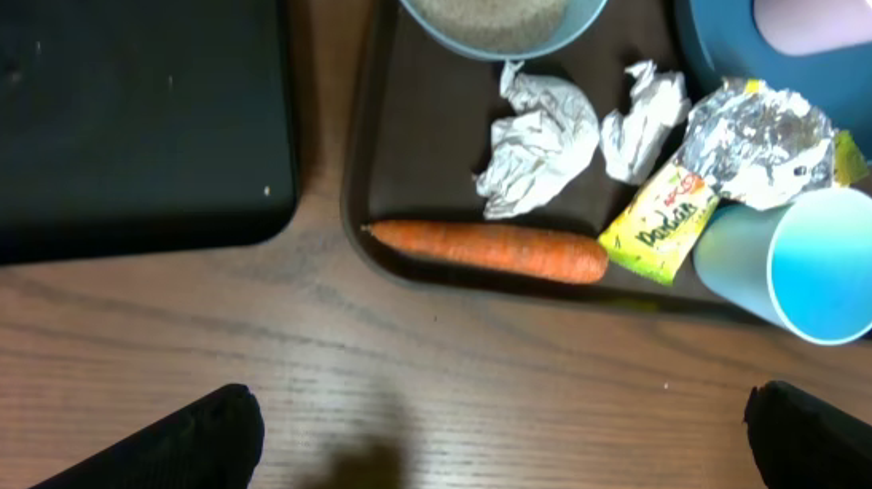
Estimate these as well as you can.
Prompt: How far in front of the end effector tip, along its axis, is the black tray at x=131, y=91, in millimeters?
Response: 192 mm

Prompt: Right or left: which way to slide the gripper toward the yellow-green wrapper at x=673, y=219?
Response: right

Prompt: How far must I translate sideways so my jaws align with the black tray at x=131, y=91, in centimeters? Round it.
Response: left: 19 cm

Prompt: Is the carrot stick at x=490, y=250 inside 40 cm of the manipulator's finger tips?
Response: yes

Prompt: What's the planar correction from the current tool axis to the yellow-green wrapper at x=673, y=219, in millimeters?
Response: right: 98 mm, then down: 53 mm

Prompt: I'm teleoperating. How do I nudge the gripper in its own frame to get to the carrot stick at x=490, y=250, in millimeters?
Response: left: 6 mm, then down: 62 mm, then forward: 174 mm

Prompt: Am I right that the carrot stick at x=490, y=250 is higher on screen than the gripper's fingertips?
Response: yes

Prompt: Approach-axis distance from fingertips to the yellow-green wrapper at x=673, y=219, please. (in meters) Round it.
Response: 0.20 m

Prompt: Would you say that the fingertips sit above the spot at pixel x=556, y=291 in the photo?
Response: no

